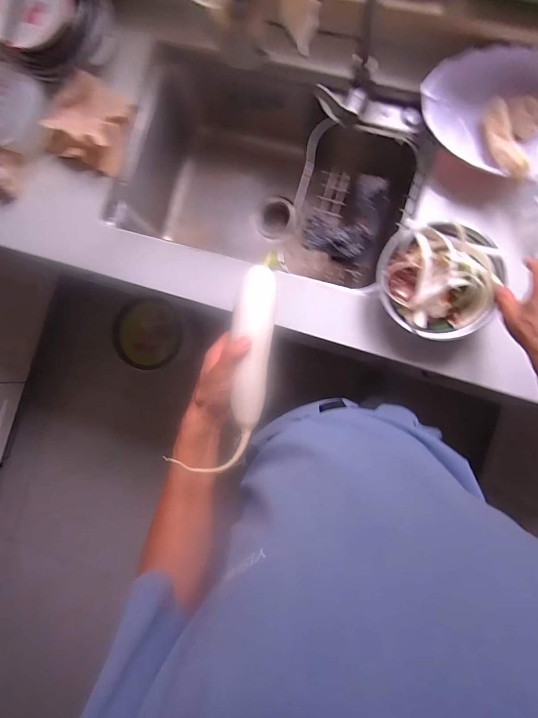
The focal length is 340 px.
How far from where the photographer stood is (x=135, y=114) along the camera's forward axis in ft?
2.38

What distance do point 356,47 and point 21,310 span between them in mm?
1464

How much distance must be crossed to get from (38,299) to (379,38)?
4.894ft

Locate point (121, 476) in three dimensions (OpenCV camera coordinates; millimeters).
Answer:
(-755, 598, 1730)

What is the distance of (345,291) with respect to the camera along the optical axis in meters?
0.66

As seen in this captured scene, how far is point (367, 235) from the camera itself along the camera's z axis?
733mm

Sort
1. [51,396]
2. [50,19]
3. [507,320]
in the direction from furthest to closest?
[51,396]
[50,19]
[507,320]

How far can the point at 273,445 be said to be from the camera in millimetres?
461

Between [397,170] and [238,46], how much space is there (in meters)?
0.41

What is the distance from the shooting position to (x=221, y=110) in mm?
845

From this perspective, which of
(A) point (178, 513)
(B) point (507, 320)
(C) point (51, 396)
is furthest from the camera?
(C) point (51, 396)

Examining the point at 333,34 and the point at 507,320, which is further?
the point at 333,34

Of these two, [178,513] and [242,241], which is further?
[242,241]

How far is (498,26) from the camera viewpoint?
1.949ft

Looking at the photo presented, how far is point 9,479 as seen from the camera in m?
1.56

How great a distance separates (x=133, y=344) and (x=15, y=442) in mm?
831

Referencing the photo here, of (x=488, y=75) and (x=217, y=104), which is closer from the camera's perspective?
(x=488, y=75)

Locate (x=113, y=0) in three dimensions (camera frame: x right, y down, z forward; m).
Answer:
(-0.323, -0.744, 0.704)

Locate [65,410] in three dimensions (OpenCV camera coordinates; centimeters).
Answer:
(-96.1, 24.1, 160.1)

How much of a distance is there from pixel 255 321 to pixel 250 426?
0.13 meters

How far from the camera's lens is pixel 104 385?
1619mm

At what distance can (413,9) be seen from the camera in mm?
592

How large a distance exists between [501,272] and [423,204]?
188 mm
